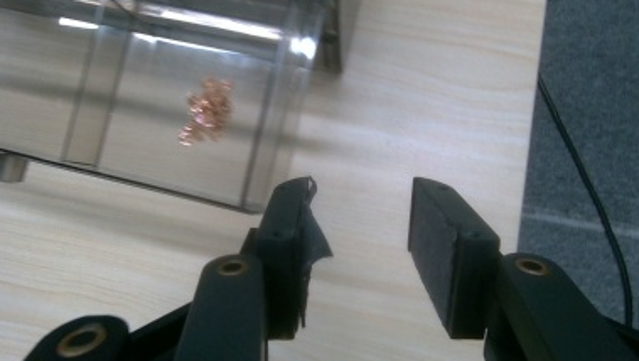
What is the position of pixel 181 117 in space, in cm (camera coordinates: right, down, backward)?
(-8.1, -3.7, -21.6)

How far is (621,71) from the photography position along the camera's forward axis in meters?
0.759

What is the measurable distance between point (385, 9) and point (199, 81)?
0.382 feet

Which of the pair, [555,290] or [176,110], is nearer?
[555,290]

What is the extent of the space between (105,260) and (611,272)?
2.957 feet

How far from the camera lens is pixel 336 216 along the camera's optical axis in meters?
0.198

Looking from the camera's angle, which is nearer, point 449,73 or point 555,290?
point 555,290

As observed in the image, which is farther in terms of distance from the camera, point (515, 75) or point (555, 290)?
point (515, 75)

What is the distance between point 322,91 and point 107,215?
0.144 metres

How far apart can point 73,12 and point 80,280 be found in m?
0.166

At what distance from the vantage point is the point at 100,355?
0.174 ft

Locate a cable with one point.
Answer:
(589, 189)

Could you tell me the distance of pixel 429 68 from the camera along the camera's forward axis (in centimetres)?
20.2

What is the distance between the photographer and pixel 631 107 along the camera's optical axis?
0.746m

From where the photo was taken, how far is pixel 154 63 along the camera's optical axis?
0.223 meters

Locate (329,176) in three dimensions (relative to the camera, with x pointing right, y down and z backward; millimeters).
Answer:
(6, -2, -200)

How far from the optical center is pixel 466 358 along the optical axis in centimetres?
18.4

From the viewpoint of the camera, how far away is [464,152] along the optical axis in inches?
7.60
